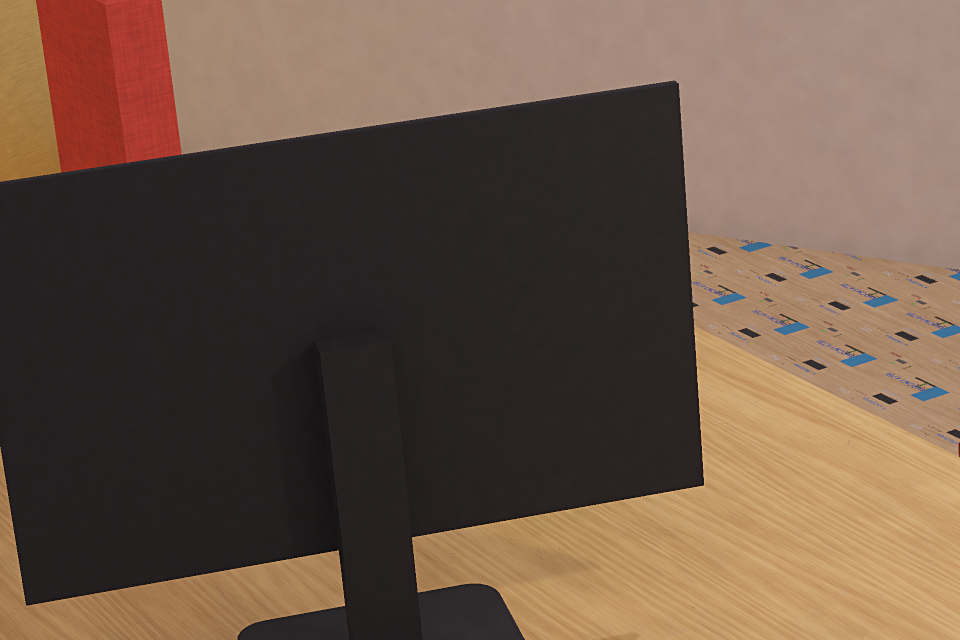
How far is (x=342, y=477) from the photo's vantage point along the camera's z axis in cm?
215.0

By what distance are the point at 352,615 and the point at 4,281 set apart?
1.255ft

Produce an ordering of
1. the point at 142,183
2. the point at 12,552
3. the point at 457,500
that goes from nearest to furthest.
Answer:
the point at 142,183, the point at 457,500, the point at 12,552

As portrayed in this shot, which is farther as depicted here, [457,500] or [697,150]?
[697,150]

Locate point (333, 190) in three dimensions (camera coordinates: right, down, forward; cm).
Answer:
(-11.0, -9.7, 209.9)

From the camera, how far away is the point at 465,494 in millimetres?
2208

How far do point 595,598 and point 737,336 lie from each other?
9.439ft

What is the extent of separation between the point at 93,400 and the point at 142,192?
16.7 cm

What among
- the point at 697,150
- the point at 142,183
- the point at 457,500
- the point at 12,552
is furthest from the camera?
the point at 697,150

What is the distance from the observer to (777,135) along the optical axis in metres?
5.505

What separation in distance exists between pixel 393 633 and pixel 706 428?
516mm

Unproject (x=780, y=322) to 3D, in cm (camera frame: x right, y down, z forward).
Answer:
(55.8, 0.5, 520.1)

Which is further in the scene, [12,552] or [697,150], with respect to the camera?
[697,150]

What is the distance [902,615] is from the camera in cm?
223.6

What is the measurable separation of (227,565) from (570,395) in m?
0.299

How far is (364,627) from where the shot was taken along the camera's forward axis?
2.198 m

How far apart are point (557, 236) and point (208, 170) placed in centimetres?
27.6

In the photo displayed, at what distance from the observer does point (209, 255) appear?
82.44 inches

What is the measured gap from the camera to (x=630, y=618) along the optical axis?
7.452 ft

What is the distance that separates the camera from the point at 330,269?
6.953ft

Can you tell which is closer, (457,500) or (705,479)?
(457,500)

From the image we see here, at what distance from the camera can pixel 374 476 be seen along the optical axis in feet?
7.073

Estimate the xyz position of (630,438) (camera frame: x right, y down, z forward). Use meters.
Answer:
(0.120, 0.094, 2.224)
